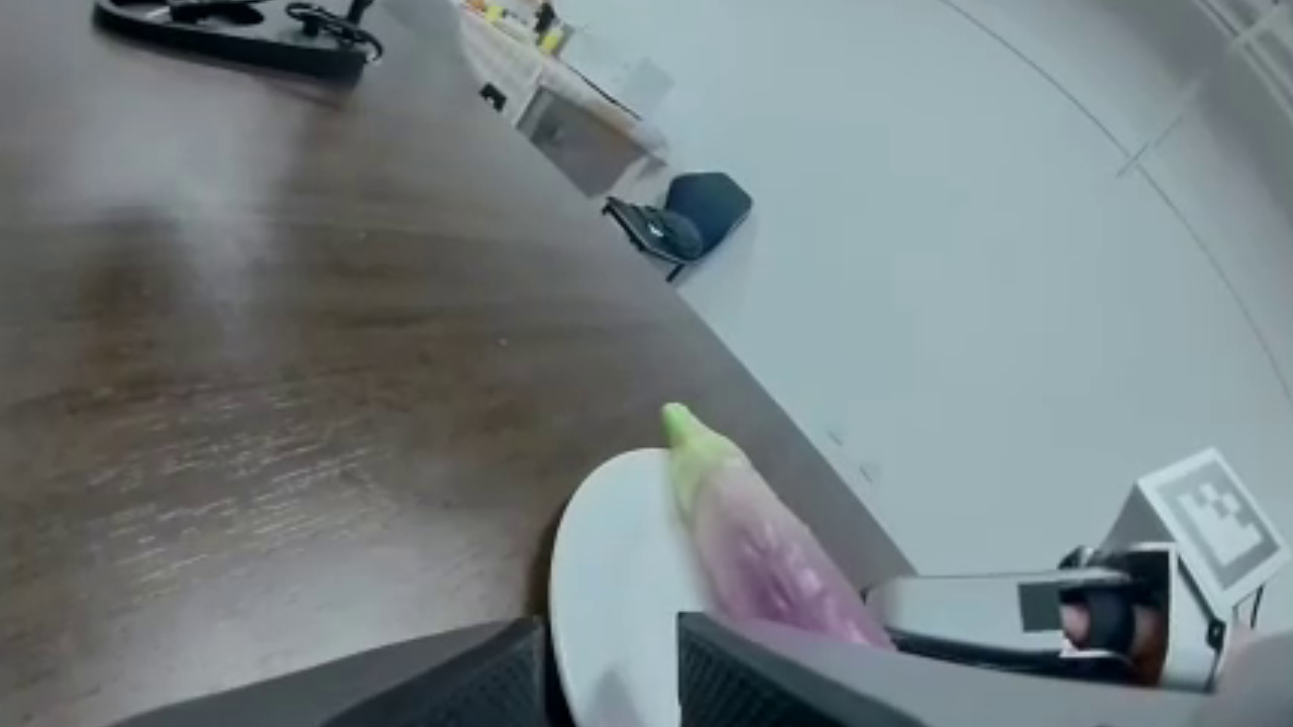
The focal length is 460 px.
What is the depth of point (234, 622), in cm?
7.4
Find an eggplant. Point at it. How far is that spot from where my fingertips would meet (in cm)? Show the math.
Where the fingertips would meet: at (642, 607), depth ≈ 11.0 cm
Eggplant: at (782, 567), depth ≈ 13.2 cm
Ahead = object depth - fingertip depth = 13.2 - 11.0 = 2.2 cm
Right of the fingertips ≈ 4.5 cm
Down from the fingertips ≈ 0.0 cm
Total distance = √(ahead² + right² + down²) = √(2.2² + 4.5² + 0.0²) = 5.0 cm
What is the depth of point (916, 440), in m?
1.776
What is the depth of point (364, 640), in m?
0.090
